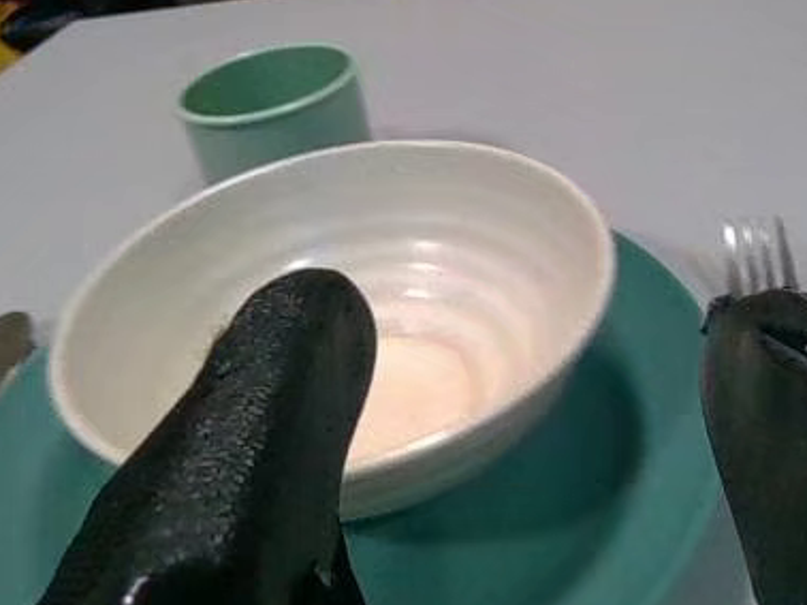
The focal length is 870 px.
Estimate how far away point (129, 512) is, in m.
0.062
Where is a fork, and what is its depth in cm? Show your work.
Position in the image: (761, 264)
Edge pixels: (727, 259), (790, 253)
Size in pixels = √((790 − 727)² + (259 − 253)²) = 63 px
Real size ≈ 2.3 cm
Distance = focal length × real size / size in pixels = 870 × 2.3 / 63 = 31.8 cm
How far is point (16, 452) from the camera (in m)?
0.264
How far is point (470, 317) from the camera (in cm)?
28.1
